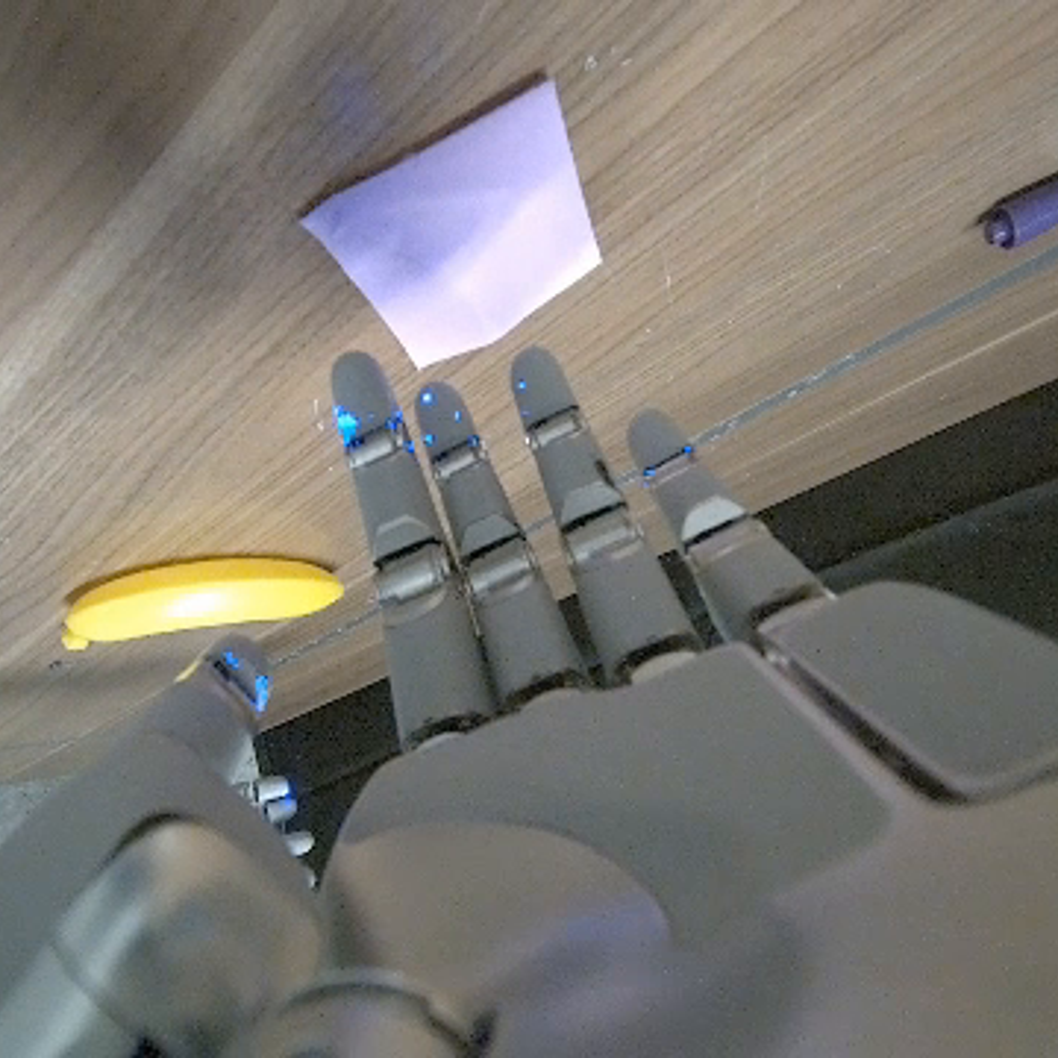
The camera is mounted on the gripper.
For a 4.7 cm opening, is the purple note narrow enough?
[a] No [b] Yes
[a]
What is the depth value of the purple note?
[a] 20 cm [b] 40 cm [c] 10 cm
[a]
